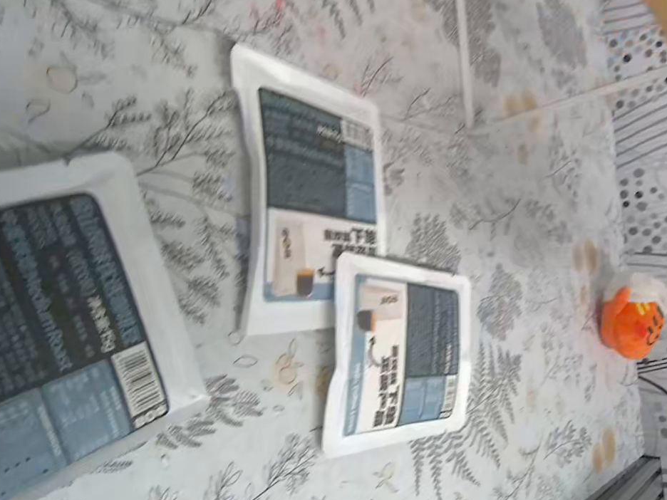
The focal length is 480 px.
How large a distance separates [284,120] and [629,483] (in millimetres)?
567

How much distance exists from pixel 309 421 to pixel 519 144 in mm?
316

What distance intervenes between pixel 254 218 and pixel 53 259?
0.079m

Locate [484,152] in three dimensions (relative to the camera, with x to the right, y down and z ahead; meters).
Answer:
(0.128, -0.076, 0.389)

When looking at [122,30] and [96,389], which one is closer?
[96,389]

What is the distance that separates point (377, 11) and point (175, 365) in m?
0.240

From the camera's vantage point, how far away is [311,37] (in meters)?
0.277

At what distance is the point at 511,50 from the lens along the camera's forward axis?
447mm

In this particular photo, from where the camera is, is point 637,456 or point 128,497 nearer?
point 128,497

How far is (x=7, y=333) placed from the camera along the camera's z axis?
0.163m

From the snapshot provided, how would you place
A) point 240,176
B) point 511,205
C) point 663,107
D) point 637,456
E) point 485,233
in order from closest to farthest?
1. point 240,176
2. point 485,233
3. point 511,205
4. point 637,456
5. point 663,107

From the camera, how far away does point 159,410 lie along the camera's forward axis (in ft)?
0.617

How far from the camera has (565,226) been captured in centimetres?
48.4

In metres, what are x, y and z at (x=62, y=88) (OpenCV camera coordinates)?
(-0.094, -0.054, 0.195)

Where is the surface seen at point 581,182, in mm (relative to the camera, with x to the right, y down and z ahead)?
(296, -75, 530)

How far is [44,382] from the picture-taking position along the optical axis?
0.545ft

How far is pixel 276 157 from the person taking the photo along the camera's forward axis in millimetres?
233

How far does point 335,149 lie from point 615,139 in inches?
24.84

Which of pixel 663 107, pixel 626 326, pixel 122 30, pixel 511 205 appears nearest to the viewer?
pixel 122 30

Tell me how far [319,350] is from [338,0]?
19.3cm

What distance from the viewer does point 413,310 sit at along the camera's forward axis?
0.924 ft

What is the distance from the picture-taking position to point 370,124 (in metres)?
0.290
